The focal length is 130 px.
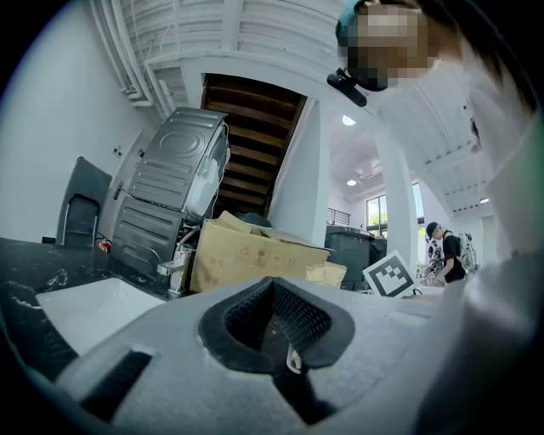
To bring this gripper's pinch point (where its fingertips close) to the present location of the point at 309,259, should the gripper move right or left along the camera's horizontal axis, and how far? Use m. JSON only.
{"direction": "right", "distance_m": 0.139}

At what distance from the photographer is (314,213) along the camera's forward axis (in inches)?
32.44

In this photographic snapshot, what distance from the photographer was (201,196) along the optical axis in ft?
2.609

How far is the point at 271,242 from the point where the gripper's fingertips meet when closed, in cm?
36.3

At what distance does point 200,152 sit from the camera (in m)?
0.755

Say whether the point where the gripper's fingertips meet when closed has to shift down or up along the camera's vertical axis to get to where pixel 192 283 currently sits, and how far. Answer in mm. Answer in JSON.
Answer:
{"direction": "down", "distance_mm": 221}

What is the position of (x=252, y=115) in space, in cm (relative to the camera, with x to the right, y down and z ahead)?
(-27.5, -126.0, 140.2)

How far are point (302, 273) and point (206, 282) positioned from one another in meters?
0.379

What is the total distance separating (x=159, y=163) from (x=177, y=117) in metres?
0.444

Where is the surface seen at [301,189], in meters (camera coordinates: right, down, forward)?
(0.257, -0.226, 1.163)

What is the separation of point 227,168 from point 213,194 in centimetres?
103.2

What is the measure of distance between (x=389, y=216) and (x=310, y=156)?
0.969m

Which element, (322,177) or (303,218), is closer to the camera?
(322,177)

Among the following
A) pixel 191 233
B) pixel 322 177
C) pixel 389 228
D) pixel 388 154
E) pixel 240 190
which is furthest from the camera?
pixel 240 190

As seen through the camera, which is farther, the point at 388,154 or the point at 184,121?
the point at 388,154

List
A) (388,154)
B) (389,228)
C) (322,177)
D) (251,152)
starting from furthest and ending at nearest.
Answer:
(251,152) → (388,154) → (389,228) → (322,177)

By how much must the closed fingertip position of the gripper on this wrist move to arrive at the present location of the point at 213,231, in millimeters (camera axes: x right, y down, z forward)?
(-230, 11, 342)

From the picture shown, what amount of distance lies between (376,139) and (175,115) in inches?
86.44

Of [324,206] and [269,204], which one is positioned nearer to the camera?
[324,206]

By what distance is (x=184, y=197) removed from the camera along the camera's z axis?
688mm

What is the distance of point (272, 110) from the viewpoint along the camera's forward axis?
1398mm

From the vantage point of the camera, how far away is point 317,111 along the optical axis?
3.747ft

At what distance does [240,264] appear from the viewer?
0.448 metres

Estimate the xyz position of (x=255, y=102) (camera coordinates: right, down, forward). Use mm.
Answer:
(-227, -1409, 1311)

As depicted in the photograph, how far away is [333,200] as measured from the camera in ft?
16.382

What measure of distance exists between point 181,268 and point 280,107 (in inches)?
73.09

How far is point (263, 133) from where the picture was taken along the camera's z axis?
1.641 m
